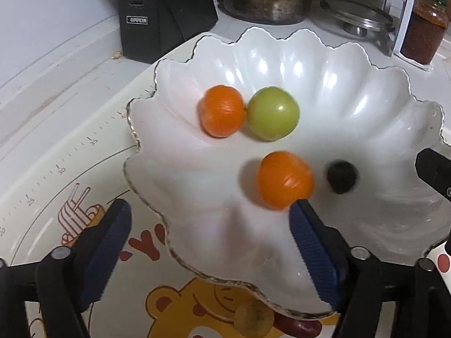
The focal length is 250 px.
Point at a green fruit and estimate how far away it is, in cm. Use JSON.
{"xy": [274, 113], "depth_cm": 21.5}
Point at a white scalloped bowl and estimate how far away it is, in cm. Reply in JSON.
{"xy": [361, 114], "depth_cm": 24.9}
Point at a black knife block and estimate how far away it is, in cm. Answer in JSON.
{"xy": [175, 8], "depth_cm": 32.8}
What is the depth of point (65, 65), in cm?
32.6
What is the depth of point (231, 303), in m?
0.150
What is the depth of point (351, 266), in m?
0.064
